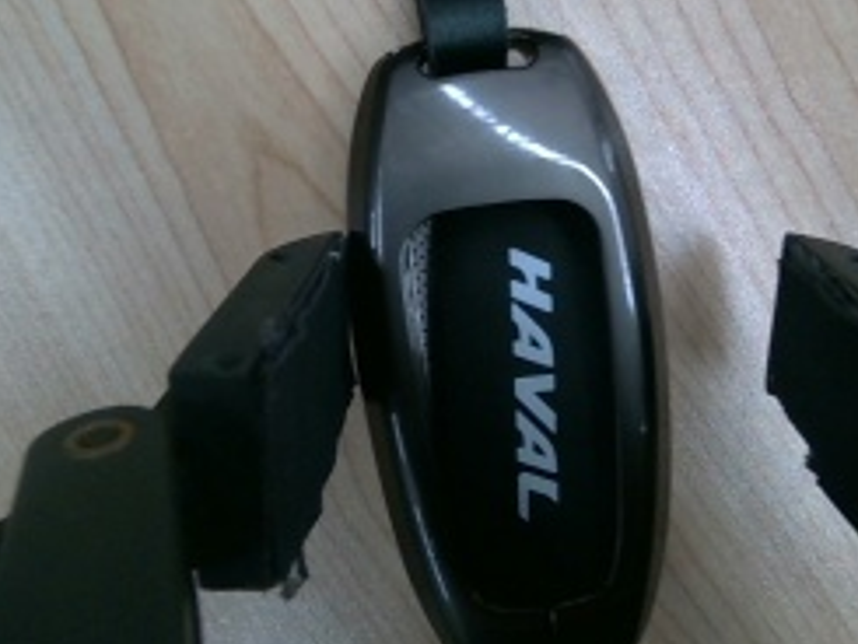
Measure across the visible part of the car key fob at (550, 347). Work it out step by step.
Physical size ≈ 3.5 cm
Opposite edges: (361, 368), (661, 335)
Size in the image = √((661 − 361)² + (368 − 335)²) = 302 px
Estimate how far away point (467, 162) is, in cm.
9.5
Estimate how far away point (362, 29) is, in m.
0.115
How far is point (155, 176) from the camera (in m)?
0.114
